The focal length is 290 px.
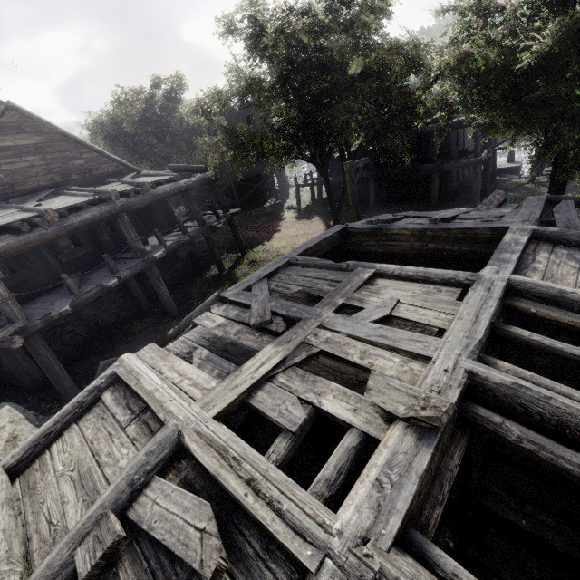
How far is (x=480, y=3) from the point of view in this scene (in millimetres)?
9648

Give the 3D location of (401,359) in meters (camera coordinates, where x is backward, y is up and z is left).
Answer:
(-3.69, -0.88, -1.42)

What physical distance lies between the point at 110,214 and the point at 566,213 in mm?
13237

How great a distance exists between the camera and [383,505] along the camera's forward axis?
2289 millimetres

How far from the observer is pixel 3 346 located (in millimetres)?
7754

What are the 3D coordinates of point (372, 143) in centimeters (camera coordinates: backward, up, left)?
(-1714, 865, -490)

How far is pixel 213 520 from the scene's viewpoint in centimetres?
243

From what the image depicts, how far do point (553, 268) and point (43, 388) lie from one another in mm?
13967

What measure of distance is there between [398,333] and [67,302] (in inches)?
375

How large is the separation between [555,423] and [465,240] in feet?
16.5

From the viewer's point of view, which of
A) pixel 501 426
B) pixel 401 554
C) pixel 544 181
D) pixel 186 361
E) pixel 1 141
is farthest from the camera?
pixel 544 181

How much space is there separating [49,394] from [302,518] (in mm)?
10722

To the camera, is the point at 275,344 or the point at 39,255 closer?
the point at 275,344

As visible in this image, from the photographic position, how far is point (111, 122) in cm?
2245

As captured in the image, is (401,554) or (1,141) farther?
(1,141)

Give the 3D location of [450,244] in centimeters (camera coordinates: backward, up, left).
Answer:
(-711, 112, -395)

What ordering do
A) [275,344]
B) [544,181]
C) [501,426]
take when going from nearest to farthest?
1. [501,426]
2. [275,344]
3. [544,181]

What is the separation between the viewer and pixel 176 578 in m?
2.42

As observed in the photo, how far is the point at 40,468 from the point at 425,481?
485cm

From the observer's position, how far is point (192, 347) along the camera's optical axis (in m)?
5.16

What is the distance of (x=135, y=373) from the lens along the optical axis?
456 centimetres

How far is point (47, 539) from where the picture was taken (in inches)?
120

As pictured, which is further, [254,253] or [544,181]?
[544,181]
